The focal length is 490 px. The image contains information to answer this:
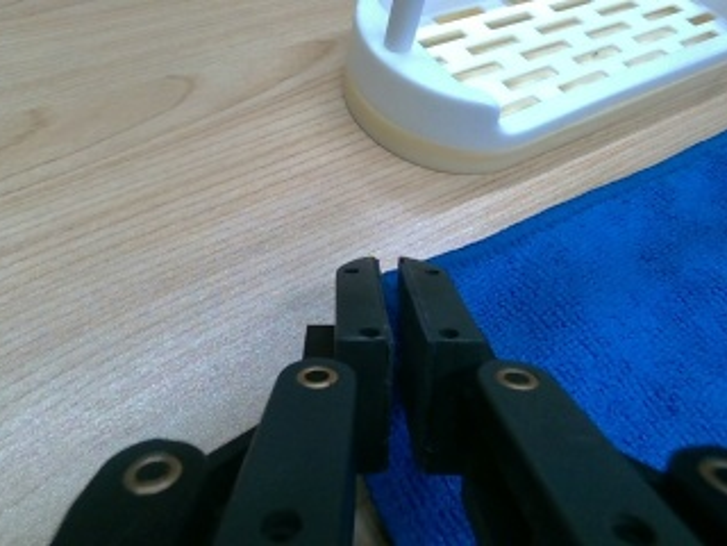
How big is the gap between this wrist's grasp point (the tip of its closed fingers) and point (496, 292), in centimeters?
3.2

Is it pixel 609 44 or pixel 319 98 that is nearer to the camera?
pixel 319 98

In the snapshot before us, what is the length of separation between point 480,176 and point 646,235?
0.164 ft

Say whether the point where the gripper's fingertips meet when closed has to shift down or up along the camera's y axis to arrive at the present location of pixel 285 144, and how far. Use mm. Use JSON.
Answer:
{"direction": "up", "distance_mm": 44}

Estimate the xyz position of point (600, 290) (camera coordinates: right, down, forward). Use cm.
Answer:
(6.2, 0.4, 13.3)

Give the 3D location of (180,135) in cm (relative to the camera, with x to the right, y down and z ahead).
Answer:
(-5.1, -3.8, 13.5)

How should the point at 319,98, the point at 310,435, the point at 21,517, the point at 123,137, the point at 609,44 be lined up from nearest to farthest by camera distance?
the point at 310,435, the point at 21,517, the point at 123,137, the point at 319,98, the point at 609,44

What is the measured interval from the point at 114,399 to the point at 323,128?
93 millimetres

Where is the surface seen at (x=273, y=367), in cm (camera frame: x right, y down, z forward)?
(-2.0, 2.0, 10.6)

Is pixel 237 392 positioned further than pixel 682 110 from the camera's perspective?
No

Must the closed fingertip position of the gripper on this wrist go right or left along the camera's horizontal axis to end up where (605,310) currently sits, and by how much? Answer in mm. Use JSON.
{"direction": "right", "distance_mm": 58}

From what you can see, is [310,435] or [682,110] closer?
[310,435]

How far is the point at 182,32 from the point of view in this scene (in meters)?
0.158

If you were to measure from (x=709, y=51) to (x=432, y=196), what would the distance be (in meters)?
0.121

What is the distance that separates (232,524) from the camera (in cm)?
4.6

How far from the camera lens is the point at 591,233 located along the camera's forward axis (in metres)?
0.142

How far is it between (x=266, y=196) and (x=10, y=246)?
61 millimetres

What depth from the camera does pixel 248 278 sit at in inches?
4.57

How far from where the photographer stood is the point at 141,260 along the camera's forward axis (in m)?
0.113

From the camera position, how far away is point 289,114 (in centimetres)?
14.7

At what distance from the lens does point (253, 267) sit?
118mm

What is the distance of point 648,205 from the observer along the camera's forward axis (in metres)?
0.151

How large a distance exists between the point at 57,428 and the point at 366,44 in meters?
0.116

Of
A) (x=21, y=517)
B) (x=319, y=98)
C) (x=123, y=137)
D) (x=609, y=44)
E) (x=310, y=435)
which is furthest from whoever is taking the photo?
(x=609, y=44)

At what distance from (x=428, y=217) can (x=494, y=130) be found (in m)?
0.029

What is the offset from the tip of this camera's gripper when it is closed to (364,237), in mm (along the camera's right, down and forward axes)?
(-4, -17, 14)

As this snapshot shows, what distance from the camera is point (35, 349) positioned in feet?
0.322
